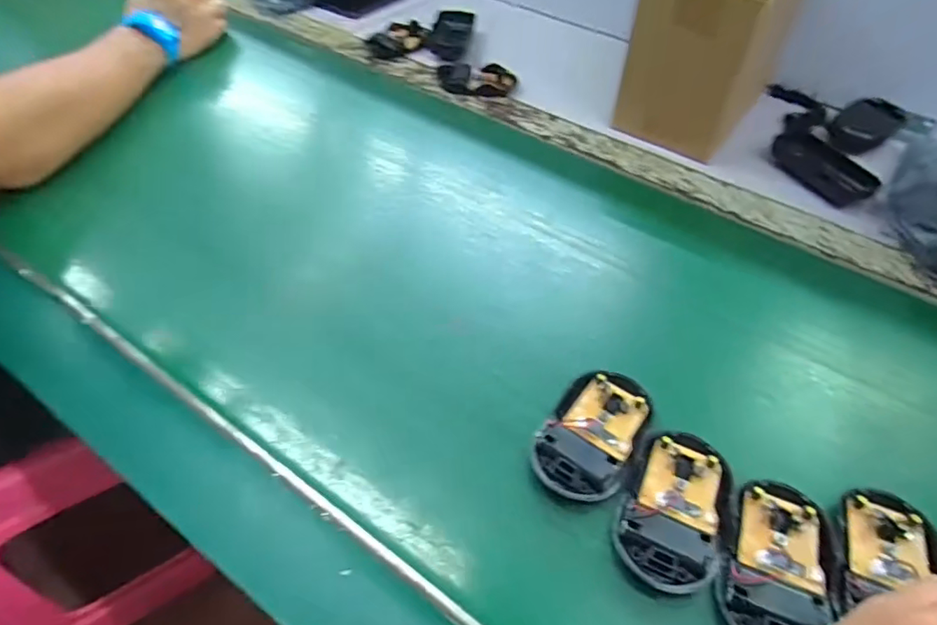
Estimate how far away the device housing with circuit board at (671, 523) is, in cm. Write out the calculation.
Opposite edges: (671, 431), (671, 595)
Actual size ≈ 9.6 cm
Size in pixels = 595 - 431 = 164 px
Focal length ≈ 550 px
Distance from the camera = focal length · actual size / size in pixels = 550 · 9.6 / 164 = 32.2 cm
